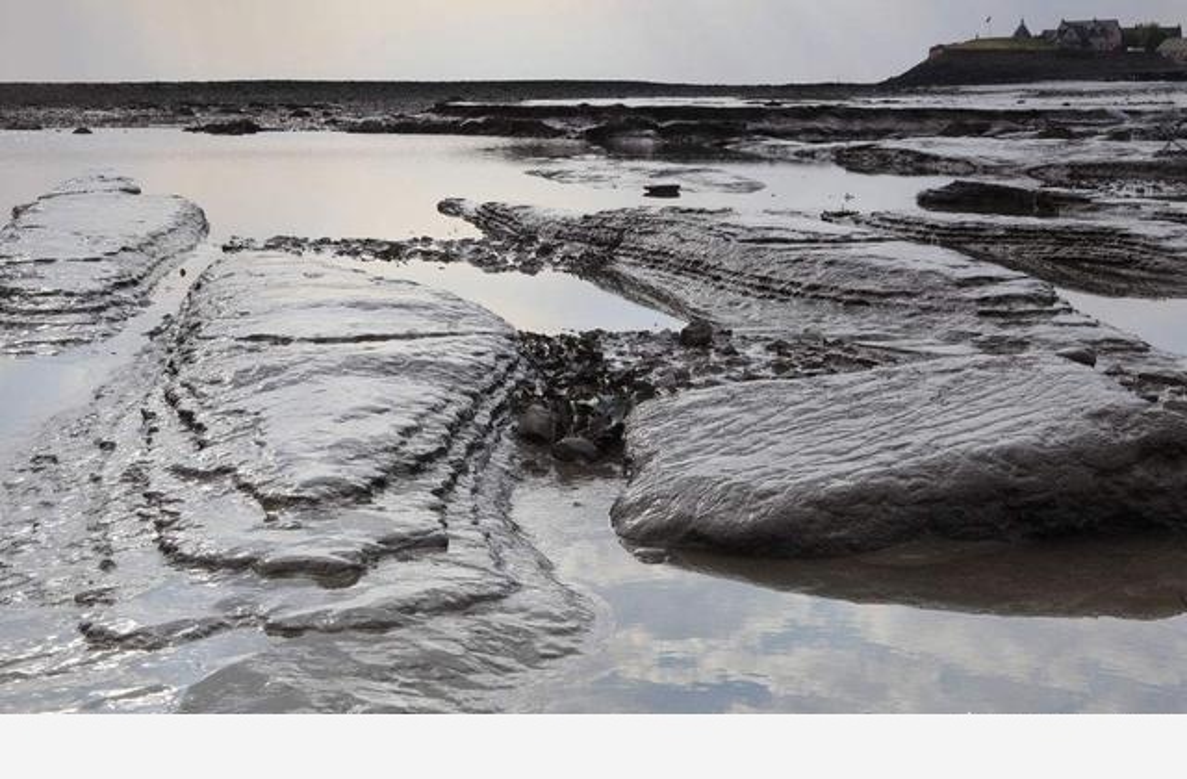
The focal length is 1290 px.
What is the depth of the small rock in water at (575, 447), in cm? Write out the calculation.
Opposite edges: (552, 448), (598, 450)
Actual span ~ 16.9 cm
Span in the image = sqrt((598 - 552)**2 + (450 - 448)**2) = 46 px
Depth = focal length * actual span / span in the image = 1290 * 16.9 / 46 = 473.9 cm
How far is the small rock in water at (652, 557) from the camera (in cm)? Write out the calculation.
Opposite edges: (632, 555), (669, 556)
Actual span ~ 10.8 cm
Span in the image = sqrt((669 - 632)**2 + (556 - 555)**2) = 37 px
Depth = focal length * actual span / span in the image = 1290 * 10.8 / 37 = 376.5 cm
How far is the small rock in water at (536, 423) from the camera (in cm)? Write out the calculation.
Opposite edges: (516, 424), (557, 424)
Actual span ~ 15.6 cm
Span in the image = 557 - 516 = 41 px
Depth = focal length * actual span / span in the image = 1290 * 15.6 / 41 = 490.8 cm
